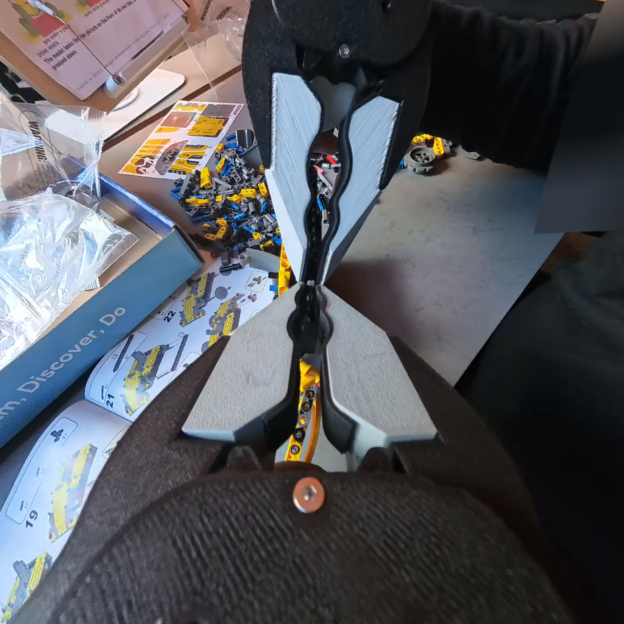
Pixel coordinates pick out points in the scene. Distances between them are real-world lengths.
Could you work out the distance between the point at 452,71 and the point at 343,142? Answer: 0.15 m.
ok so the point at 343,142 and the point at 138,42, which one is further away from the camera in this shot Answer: The point at 138,42.
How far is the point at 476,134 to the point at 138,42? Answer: 0.48 m.
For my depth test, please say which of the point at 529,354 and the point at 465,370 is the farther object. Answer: The point at 465,370.
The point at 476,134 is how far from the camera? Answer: 0.24 m.
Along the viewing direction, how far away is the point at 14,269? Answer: 0.20 m.
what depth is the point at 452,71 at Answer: 0.20 m.
